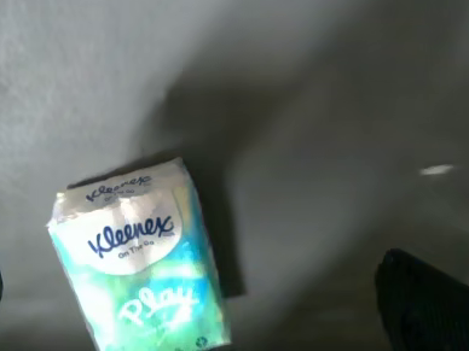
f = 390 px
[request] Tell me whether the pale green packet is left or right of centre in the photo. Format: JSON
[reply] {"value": "left"}
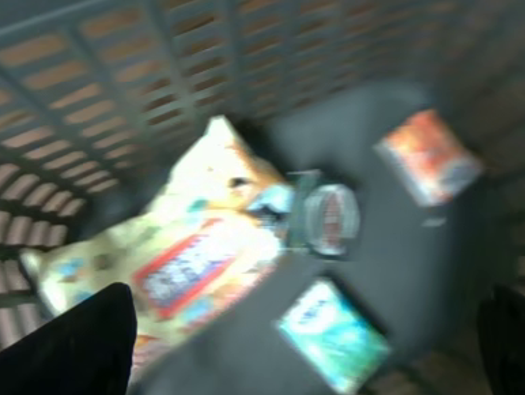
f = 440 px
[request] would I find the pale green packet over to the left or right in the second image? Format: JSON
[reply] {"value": "right"}
